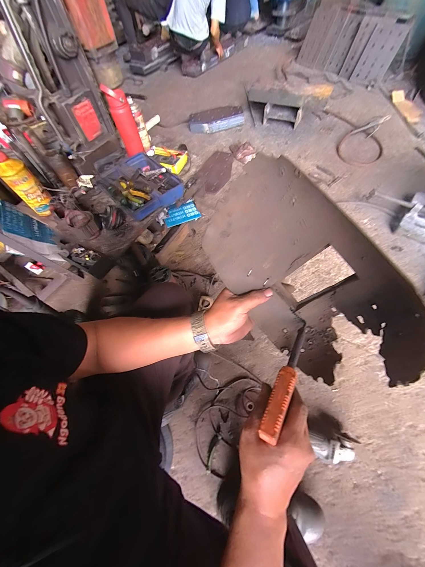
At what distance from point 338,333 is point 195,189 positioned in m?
0.836

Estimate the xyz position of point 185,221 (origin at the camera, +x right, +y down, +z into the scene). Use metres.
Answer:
(-0.138, -0.311, 1.058)

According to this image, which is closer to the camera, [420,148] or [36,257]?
[36,257]

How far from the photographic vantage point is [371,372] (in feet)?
2.540

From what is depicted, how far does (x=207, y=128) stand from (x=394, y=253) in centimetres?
145.5

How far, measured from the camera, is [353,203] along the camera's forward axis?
1.184 metres

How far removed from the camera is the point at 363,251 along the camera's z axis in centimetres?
22.7

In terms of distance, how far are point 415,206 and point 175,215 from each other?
45.98 inches

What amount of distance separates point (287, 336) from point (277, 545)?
9.20 inches

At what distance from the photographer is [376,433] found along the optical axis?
0.688 meters

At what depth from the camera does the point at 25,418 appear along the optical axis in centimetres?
20.5

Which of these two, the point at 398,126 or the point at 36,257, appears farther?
the point at 398,126

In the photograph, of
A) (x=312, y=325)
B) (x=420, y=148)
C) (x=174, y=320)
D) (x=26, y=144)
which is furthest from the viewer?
(x=420, y=148)

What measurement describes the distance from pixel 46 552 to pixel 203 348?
243 millimetres

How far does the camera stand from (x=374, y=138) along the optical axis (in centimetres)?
143.3

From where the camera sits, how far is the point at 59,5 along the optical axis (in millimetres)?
627

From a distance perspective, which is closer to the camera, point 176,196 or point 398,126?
point 176,196

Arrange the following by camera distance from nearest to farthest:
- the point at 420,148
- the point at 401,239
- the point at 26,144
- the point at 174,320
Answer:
the point at 174,320 → the point at 26,144 → the point at 401,239 → the point at 420,148

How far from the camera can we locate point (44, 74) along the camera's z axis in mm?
665

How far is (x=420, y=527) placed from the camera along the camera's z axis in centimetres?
58.2

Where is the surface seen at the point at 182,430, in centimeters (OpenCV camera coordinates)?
(-10.4, 50.3, 72.8)

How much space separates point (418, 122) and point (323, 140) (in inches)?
28.28

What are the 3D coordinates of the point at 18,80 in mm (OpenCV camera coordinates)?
(-633, -659, 683)
